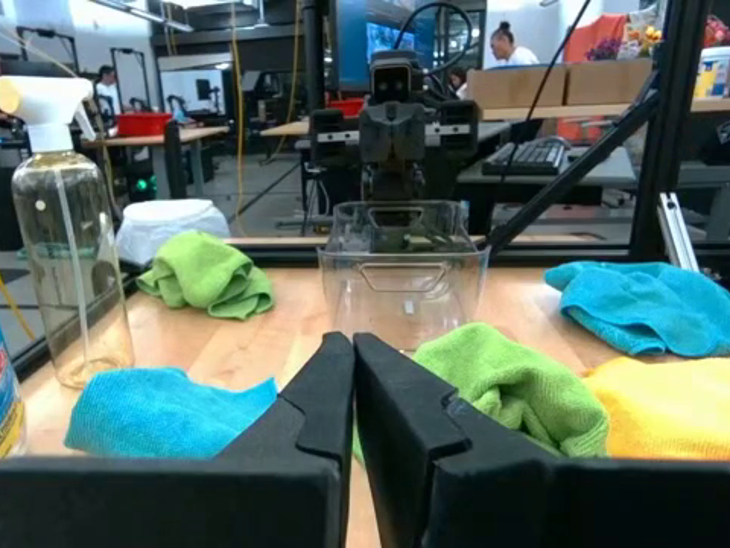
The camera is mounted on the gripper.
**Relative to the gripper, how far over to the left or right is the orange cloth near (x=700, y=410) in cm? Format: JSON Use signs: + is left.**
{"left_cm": -25.2}

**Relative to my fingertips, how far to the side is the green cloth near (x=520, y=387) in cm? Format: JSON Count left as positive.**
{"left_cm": -11.6}

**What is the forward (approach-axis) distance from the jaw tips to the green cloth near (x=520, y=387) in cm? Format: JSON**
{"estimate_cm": 15.6}

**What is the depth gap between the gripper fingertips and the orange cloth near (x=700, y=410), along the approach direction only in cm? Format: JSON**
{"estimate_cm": 18.0}

